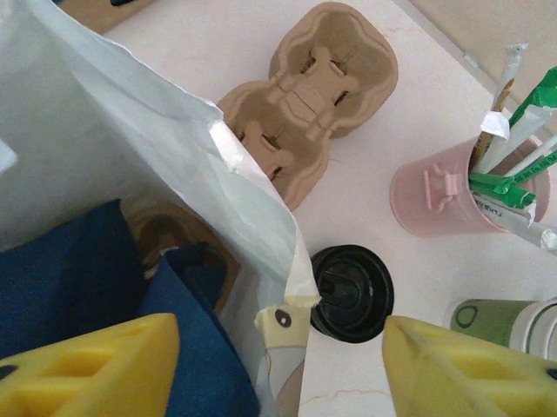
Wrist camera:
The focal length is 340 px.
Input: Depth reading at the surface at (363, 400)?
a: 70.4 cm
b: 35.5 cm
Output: b
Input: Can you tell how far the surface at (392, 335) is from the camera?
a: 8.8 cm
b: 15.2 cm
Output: a
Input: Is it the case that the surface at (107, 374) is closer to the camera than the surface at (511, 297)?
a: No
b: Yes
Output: b
